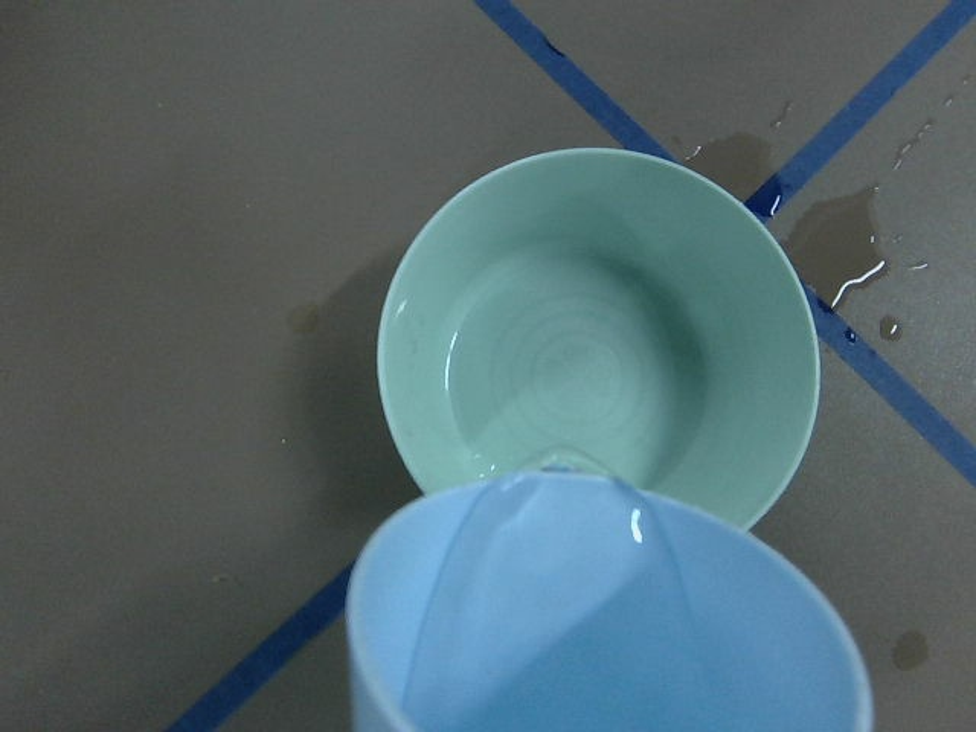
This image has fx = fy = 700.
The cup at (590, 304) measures 0.12 meters across.
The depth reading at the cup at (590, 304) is 0.23 meters.
